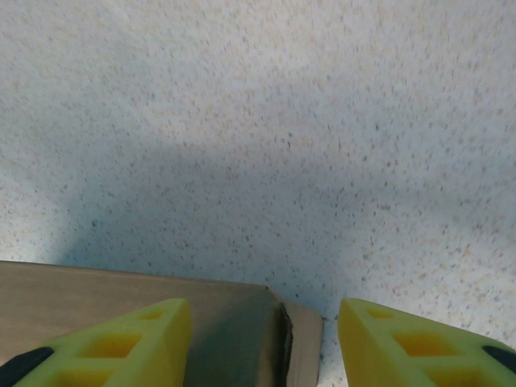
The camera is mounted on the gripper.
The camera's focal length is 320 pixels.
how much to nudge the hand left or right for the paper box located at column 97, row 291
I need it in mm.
66 left
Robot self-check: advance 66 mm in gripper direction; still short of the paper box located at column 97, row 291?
nope
